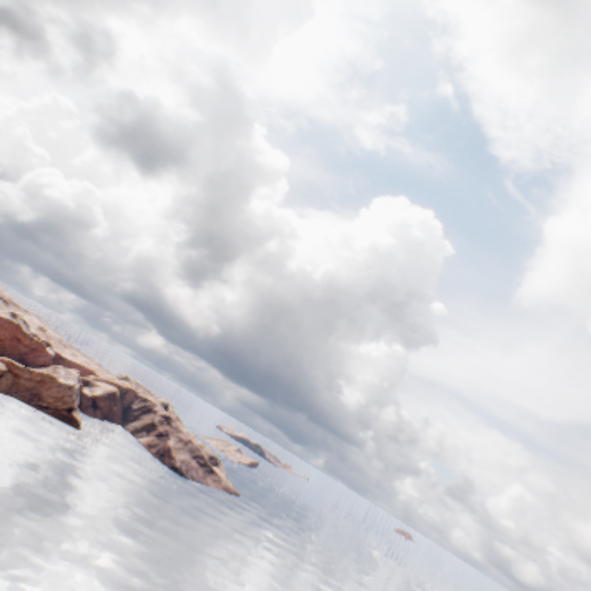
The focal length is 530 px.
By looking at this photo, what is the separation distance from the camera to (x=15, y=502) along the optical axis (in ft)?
227

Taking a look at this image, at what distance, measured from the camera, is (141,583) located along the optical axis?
67.2 metres

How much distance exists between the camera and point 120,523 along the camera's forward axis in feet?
270

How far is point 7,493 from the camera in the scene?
70.2m

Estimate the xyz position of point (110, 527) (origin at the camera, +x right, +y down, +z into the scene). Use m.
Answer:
(-25.02, 31.78, 78.71)

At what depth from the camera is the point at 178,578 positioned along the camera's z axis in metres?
74.7

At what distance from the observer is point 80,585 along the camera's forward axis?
58879mm

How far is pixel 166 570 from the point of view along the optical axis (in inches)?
2961

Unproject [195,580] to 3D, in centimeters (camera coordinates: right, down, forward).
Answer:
(-1315, 3887, 7745)

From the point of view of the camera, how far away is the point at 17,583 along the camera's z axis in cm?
5273

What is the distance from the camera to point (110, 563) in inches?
2662
